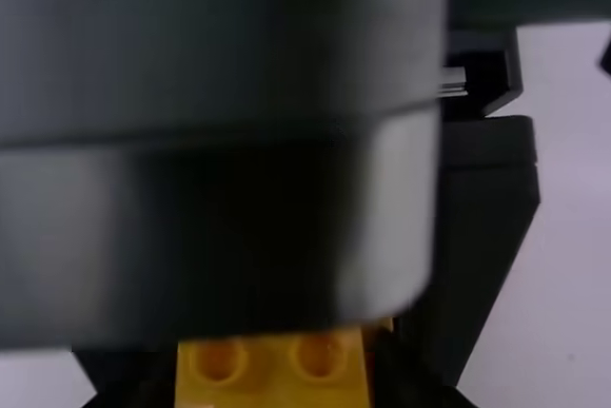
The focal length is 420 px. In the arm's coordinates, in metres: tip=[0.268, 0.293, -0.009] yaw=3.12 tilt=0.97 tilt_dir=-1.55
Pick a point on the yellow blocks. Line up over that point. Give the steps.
Yellow blocks: at (274, 394)
Going straight down, the gripper lands at: (278, 356)
Gap right in the picture ≈ 0.001 m
Gap up in the picture ≈ -0.010 m
Picture right, in the arm's axes = (cos(yaw), sin(yaw)) = (cos(3.12), sin(3.12)) = (-1.000, 0.022)
Picture up, in the arm's axes = (-sin(yaw), cos(yaw)) = (-0.022, -1.000)
Move = gap right × picture right + gap up × picture up = 0.001 × (-1.000, 0.022) + (-0.010) × (-0.022, -1.000) = (-0.001, 0.010) m
New position = tip + move = (0.268, 0.293) + (-0.001, 0.010) = (0.267, 0.303) m
Length of the move = √((-0.001)² + 0.010²) = 0.010 m
Lined up to begin with (within 0.02 m)? 0.010 < 0.02, so yes
